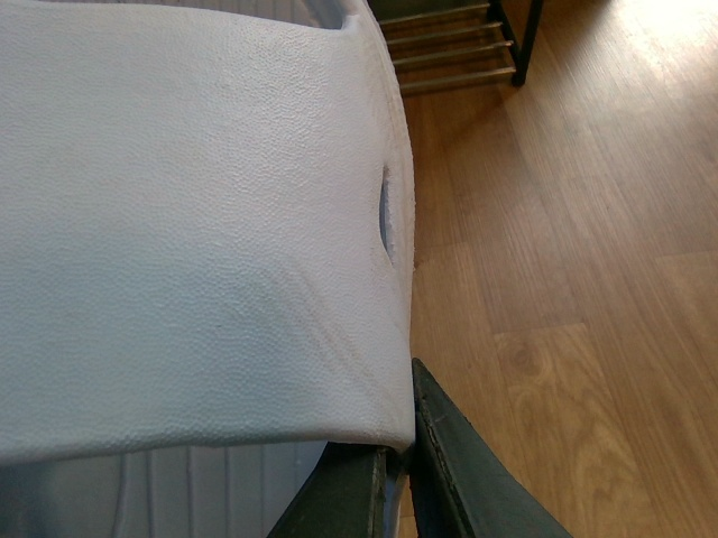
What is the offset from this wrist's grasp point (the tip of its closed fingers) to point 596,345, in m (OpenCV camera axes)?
(0.257, 0.058, 0.396)

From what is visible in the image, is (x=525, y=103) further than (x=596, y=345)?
Yes

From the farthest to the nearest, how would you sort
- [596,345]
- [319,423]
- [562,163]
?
[562,163] → [596,345] → [319,423]

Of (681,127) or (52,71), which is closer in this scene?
(52,71)

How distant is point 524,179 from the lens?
62.9 cm

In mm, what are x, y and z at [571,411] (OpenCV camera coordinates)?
(221, 144, 463)

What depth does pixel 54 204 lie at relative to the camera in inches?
2.38

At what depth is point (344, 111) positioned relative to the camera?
79mm

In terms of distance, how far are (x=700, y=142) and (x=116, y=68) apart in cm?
77.7

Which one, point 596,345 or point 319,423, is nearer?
point 319,423

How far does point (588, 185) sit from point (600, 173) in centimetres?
2.9

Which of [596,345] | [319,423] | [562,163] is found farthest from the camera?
[562,163]

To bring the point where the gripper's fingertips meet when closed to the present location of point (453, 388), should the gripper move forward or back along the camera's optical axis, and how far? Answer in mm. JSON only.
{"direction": "forward", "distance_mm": 393}

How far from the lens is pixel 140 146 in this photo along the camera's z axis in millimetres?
65

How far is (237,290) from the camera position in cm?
6.1

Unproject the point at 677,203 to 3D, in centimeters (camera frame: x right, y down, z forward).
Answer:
(41.6, -9.3, 57.9)

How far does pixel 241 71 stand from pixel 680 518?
0.521 metres

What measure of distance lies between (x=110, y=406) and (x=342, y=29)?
0.246 ft

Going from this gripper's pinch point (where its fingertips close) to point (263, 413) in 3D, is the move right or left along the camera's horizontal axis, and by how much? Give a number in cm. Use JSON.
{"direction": "left", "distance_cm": 2.1}

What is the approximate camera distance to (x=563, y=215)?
1.936ft

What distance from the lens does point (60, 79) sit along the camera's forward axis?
0.221 feet

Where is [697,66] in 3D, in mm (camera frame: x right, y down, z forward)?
(539, -332, 707)

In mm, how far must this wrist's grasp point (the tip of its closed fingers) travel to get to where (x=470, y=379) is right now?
422

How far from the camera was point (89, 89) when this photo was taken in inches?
2.65

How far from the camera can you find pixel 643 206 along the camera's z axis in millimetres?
582

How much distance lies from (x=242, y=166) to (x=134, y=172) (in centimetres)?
1.5

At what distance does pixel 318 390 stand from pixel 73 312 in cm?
3.4
